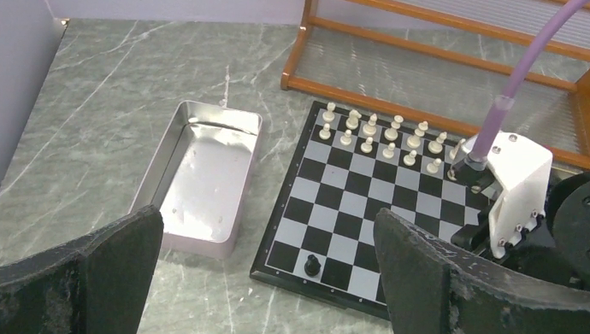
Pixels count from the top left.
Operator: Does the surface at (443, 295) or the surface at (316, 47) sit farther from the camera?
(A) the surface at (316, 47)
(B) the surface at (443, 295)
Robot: A
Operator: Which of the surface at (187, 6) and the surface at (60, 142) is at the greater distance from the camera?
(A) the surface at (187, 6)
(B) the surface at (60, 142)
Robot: A
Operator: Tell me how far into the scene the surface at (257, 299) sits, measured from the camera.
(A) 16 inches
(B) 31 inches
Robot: A
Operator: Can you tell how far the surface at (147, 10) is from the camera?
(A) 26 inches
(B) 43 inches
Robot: A
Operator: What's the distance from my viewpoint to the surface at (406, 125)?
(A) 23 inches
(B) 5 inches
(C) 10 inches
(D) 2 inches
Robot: A
